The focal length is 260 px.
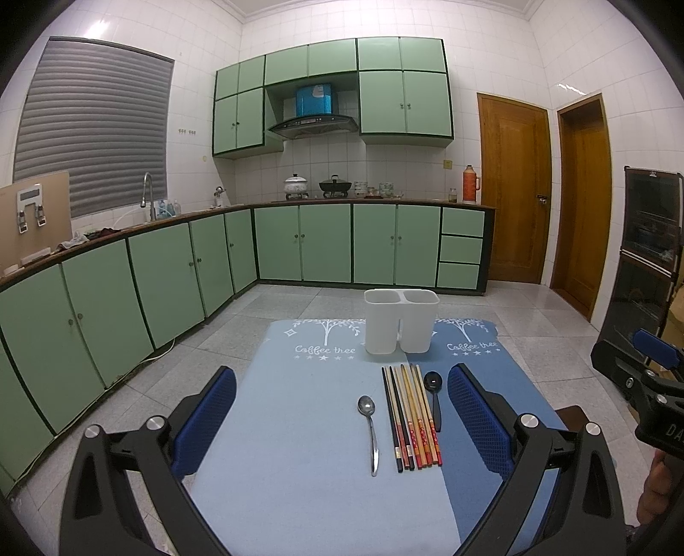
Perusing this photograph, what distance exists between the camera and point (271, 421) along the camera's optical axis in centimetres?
36.9

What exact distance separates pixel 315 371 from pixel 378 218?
1.767 meters

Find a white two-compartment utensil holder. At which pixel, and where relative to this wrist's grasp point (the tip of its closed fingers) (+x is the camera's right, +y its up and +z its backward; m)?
(401, 321), offset (0.122, -0.028, -0.393)

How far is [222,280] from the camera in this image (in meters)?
1.901

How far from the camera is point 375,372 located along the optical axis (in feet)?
1.595

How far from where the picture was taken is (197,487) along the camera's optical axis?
0.233 m

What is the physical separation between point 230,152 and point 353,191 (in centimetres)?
132.0

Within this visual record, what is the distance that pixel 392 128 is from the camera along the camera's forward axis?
1831 mm

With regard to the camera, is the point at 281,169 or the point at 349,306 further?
the point at 281,169

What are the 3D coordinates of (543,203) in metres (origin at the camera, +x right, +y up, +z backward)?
(2.179, 0.939, -2.079)

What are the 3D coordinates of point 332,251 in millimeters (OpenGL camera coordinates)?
(-75, 338, -2242)

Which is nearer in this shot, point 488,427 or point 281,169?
point 488,427

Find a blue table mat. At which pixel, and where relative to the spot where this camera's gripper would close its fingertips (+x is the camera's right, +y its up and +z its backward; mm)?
(299, 449), offset (-59, -190, -189)

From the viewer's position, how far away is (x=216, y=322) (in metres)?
1.758

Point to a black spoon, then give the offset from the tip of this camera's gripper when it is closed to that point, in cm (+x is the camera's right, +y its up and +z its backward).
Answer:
[434,396], offset (15.9, -14.6, -27.2)

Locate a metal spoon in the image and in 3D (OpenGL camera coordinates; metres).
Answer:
(370,428), at (0.044, -0.208, -0.357)

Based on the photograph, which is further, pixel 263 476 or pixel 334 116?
pixel 334 116

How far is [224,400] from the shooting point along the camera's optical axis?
0.096m

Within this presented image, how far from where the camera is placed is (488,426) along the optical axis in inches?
2.82

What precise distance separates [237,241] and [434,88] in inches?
84.53

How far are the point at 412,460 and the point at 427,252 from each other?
1.951 meters
